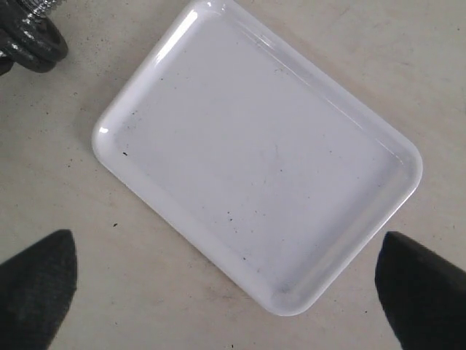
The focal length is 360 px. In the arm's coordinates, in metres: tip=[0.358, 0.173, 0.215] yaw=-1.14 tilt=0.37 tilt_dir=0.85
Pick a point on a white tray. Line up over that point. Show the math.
White tray: pixel (267, 165)
Where the gripper would land: (263, 192)
Gap right in the picture: about 0.004 m
Gap up in the picture: about 0.025 m
Picture right, in the arm's axes = (cos(yaw), sin(yaw)) = (cos(-1.14), sin(-1.14)) = (0.418, -0.909)
Picture up, in the arm's axes = (-sin(yaw), cos(yaw)) = (0.909, 0.418)
Move = gap right * picture right + gap up * picture up = 0.004 * (0.418, -0.909) + 0.025 * (0.909, 0.418) = (0.024, 0.007) m
Target = tip + move = (0.358, 0.173) + (0.024, 0.007) = (0.382, 0.180) m
Length of the move = sqrt(0.024^2 + 0.007^2) = 0.025 m
Already lined up (within 0.02 m)? 0.025 >= 0.02, so no
